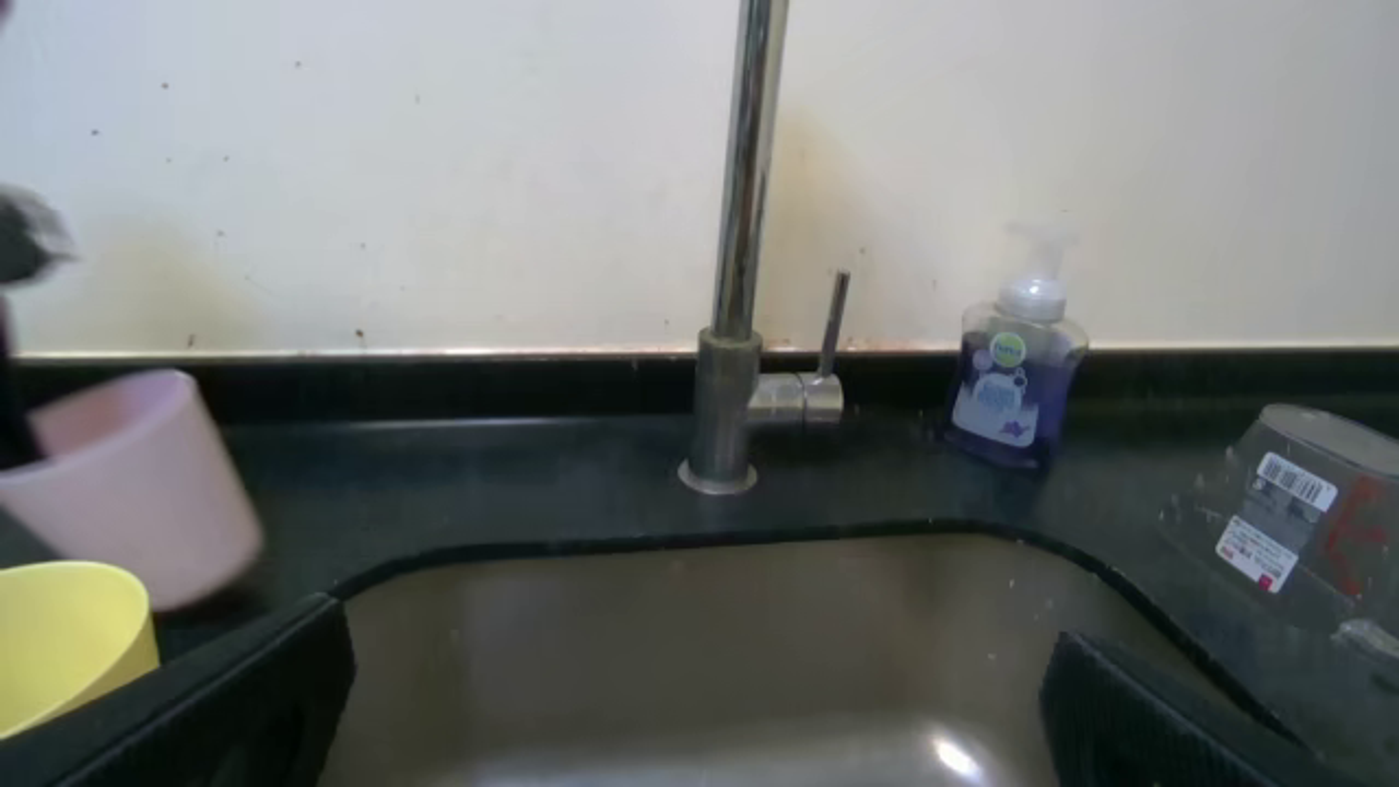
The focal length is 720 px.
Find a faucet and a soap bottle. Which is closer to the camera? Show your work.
Faucet: at (746, 401), depth ≈ 42.1 cm
Soap bottle: at (1021, 346), depth ≈ 47.2 cm
Compare the depths: 42.1 < 47.2
Closer to the camera: faucet
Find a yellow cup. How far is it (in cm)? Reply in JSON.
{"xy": [75, 604], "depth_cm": 22.4}
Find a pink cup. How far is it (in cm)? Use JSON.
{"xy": [134, 499], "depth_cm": 27.0}
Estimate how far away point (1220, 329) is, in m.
0.61
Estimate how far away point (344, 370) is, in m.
0.47
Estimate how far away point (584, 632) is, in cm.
39.2
